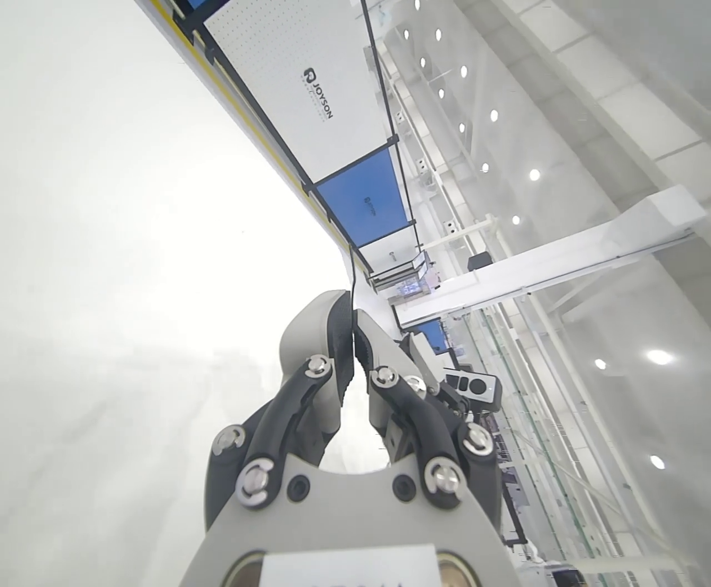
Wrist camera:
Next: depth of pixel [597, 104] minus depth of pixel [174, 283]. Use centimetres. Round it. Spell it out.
two hundred eleven centimetres

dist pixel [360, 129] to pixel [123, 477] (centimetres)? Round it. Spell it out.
two hundred two centimetres

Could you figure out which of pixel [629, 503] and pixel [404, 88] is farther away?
pixel [404, 88]

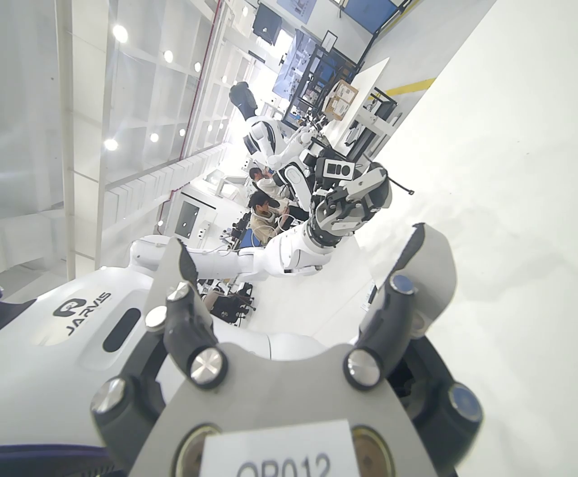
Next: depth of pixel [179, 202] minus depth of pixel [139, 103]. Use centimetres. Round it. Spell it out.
one hundred fifty-four centimetres

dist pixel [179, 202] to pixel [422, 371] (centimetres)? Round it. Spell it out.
five hundred fifty-three centimetres

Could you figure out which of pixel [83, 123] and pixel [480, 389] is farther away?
pixel [83, 123]

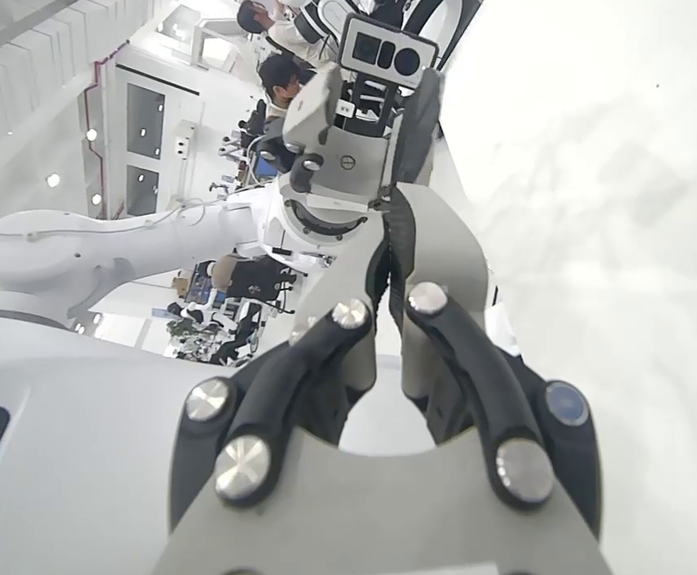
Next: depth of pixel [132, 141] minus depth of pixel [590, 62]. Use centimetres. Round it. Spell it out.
four hundred sixty-seven centimetres

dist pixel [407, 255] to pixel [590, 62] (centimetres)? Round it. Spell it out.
twenty-nine centimetres

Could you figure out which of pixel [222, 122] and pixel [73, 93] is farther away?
pixel [222, 122]

